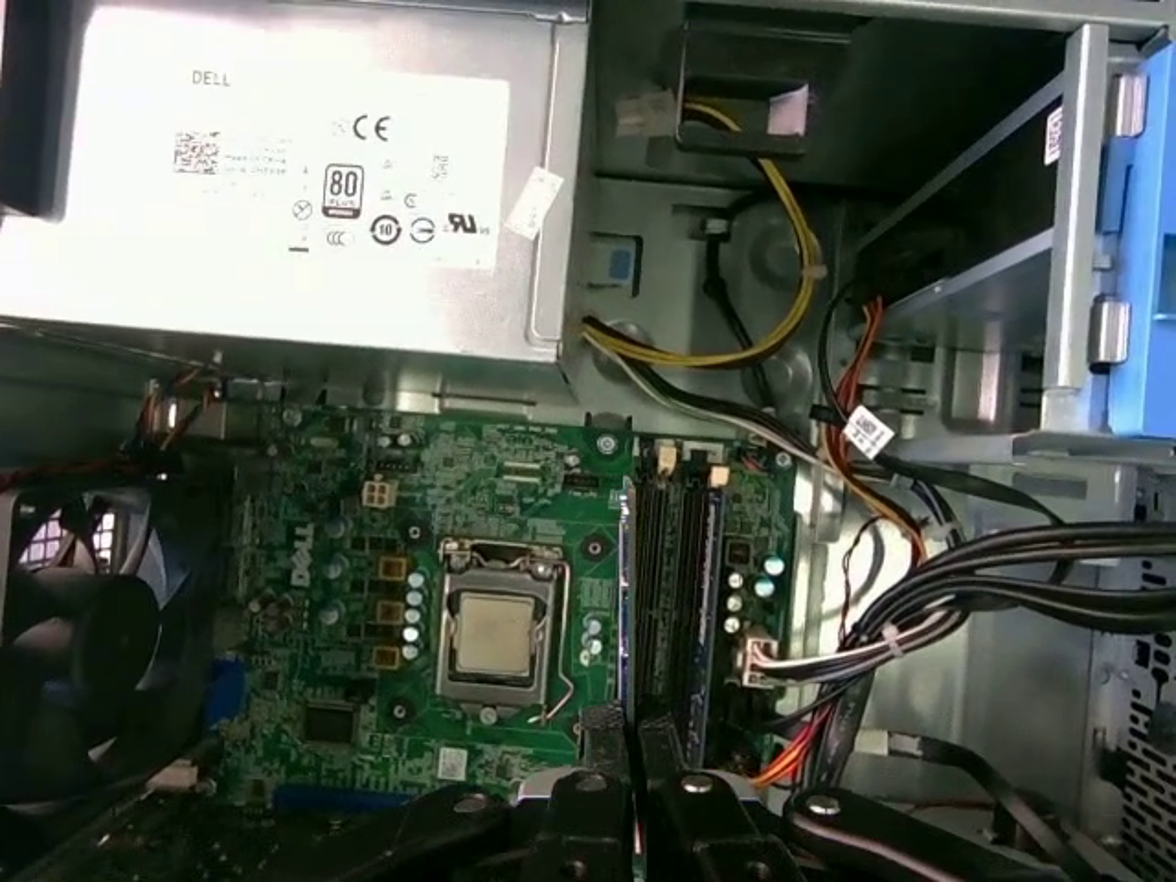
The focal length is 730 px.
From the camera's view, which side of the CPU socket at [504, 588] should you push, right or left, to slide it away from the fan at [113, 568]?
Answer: left
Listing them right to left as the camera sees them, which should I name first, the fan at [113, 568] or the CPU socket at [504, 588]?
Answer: the CPU socket
